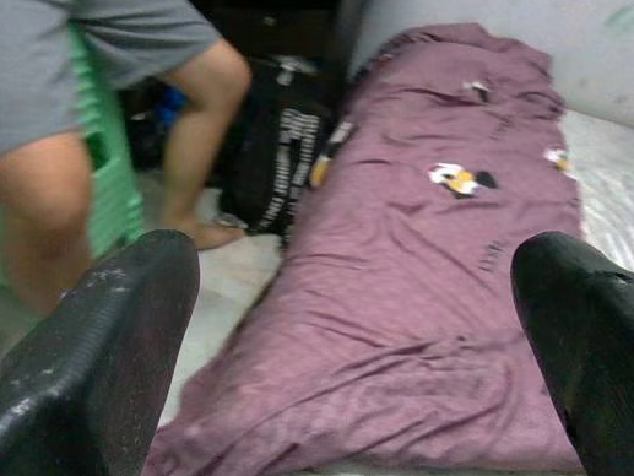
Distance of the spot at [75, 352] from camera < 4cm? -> No.
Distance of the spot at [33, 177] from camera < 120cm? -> Yes.
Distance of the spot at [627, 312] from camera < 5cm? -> No.
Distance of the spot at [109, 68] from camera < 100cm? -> Yes.
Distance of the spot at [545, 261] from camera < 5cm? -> No.
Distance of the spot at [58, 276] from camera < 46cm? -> No.
